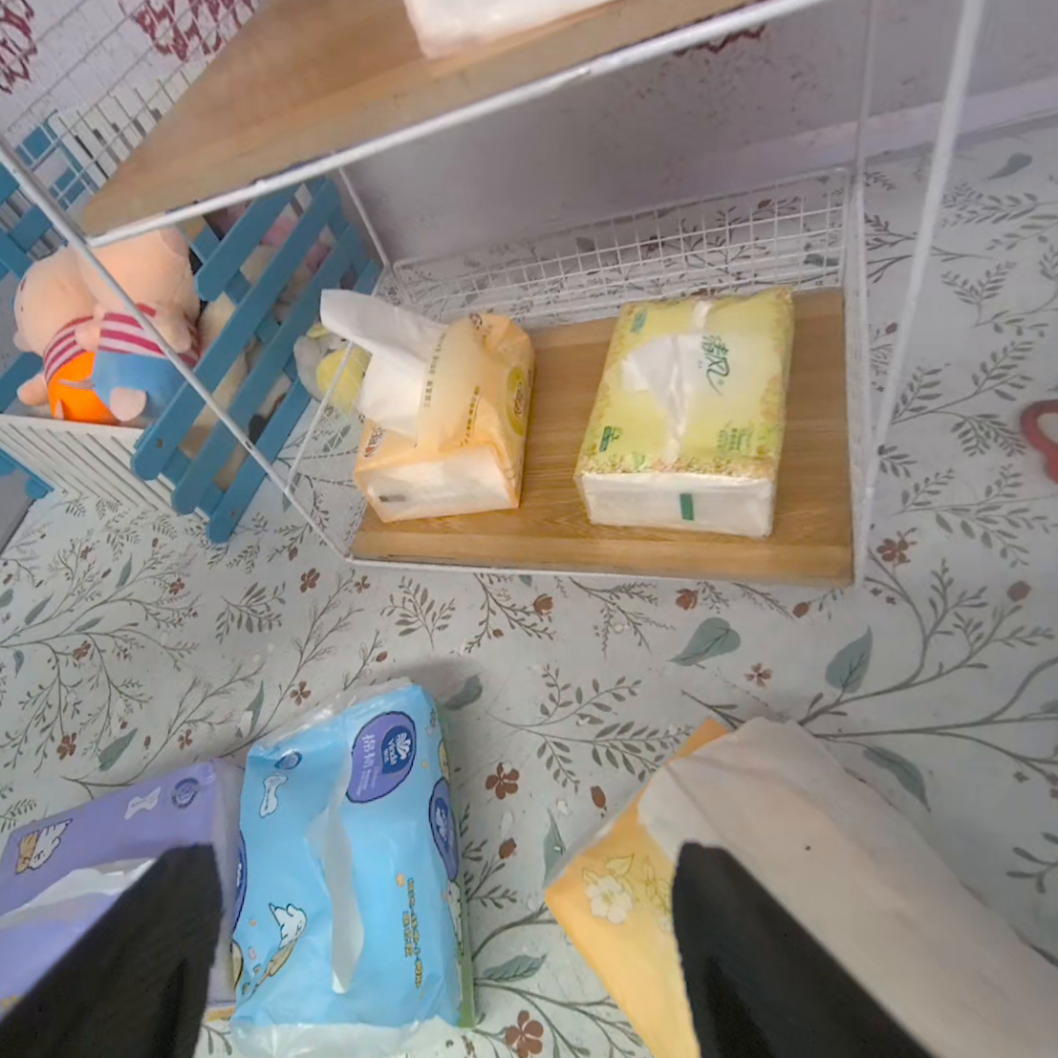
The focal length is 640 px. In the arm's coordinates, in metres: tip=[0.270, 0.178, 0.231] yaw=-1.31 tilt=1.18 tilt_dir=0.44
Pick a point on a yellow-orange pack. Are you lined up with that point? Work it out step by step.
Yellow-orange pack: pixel (616, 914)
Where the gripper would land if it went straight down: (642, 993)
Gap right in the image ≈ -0.005 m
Gap up in the image ≈ 0.022 m
Image right, in the arm's axes = (cos(yaw), sin(yaw)) = (cos(-1.31), sin(-1.31)) = (0.258, -0.966)
Image up, in the arm's axes = (-sin(yaw), cos(yaw)) = (0.966, 0.258)
Move = gap right * image right + gap up * image up = -0.005 * (0.258, -0.966) + 0.022 * (0.966, 0.258) = (0.020, 0.011) m
Goal = tip + move = (0.270, 0.178) + (0.020, 0.011) = (0.290, 0.189) m
Distance to move = sqrt(0.020^2 + 0.011^2) = 0.023 m
Lined up (within 0.02 m)? 0.023 >= 0.02, so no
